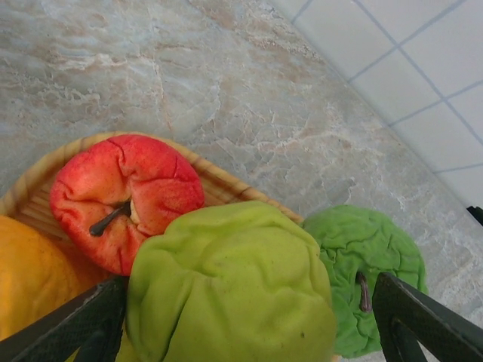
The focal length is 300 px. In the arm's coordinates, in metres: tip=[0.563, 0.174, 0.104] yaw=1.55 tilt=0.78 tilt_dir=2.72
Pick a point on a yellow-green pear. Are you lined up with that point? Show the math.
Yellow-green pear: pixel (235, 294)
Where the gripper would land if it went straight down: (250, 289)
Error right in the image ≈ -0.012 m
Error up in the image ≈ 0.001 m
Image right, in the arm's axes = (cos(yaw), sin(yaw)) = (cos(1.55), sin(1.55)) = (0.021, 1.000)
Image up, in the arm's axes = (-sin(yaw), cos(yaw)) = (-1.000, 0.021)
Move = error right · image right + error up · image up = -0.012 · (0.021, 1.000) + 0.001 · (-1.000, 0.021) = (-0.001, -0.012) m
Target = tip + move = (0.563, 0.174) + (-0.001, -0.012) = (0.562, 0.162) m
Length of the move = √((-0.001)² + (-0.012)²) = 0.012 m
Lined up (within 0.02 m)? 0.012 < 0.02, so yes
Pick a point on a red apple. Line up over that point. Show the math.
Red apple: pixel (124, 197)
Where the gripper would land if it went straight down: (250, 289)
Error right in the image ≈ -0.041 m
Error up in the image ≈ 0.032 m
Image right, in the arm's axes = (cos(yaw), sin(yaw)) = (cos(1.55), sin(1.55)) = (0.021, 1.000)
Image up, in the arm's axes = (-sin(yaw), cos(yaw)) = (-1.000, 0.021)
Move = error right · image right + error up · image up = -0.041 · (0.021, 1.000) + 0.032 · (-1.000, 0.021) = (-0.033, -0.040) m
Target = tip + move = (0.563, 0.174) + (-0.033, -0.040) = (0.530, 0.134) m
Length of the move = √((-0.033)² + (-0.040)²) = 0.052 m
Lined up already (within 0.02 m)? 0.052 ≥ 0.02, so no
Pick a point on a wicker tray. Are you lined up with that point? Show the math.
Wicker tray: pixel (218, 176)
Where the gripper would land if it went straight down: (250, 289)
Error right in the image ≈ 0.007 m, after correcting for the viewing angle (in raw pixels, the point is left of the landing spot)
Error up in the image ≈ 0.056 m
Image right, in the arm's axes = (cos(yaw), sin(yaw)) = (cos(1.55), sin(1.55)) = (0.021, 1.000)
Image up, in the arm's axes = (-sin(yaw), cos(yaw)) = (-1.000, 0.021)
Move = error right · image right + error up · image up = 0.007 · (0.021, 1.000) + 0.056 · (-1.000, 0.021) = (-0.056, 0.008) m
Target = tip + move = (0.563, 0.174) + (-0.056, 0.008) = (0.507, 0.182) m
Length of the move = √((-0.056)² + 0.008²) = 0.057 m
Lined up (within 0.02 m)? 0.057 ≥ 0.02, so no
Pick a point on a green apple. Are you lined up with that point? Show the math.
Green apple: pixel (363, 256)
Where the gripper would land if it went straight down: (250, 289)
Error right in the image ≈ 0.057 m
Error up in the image ≈ 0.010 m
Image right, in the arm's axes = (cos(yaw), sin(yaw)) = (cos(1.55), sin(1.55)) = (0.021, 1.000)
Image up, in the arm's axes = (-sin(yaw), cos(yaw)) = (-1.000, 0.021)
Move = error right · image right + error up · image up = 0.057 · (0.021, 1.000) + 0.010 · (-1.000, 0.021) = (-0.009, 0.057) m
Target = tip + move = (0.563, 0.174) + (-0.009, 0.057) = (0.554, 0.231) m
Length of the move = √((-0.009)² + 0.057²) = 0.058 m
Lined up (within 0.02 m)? 0.058 ≥ 0.02, so no
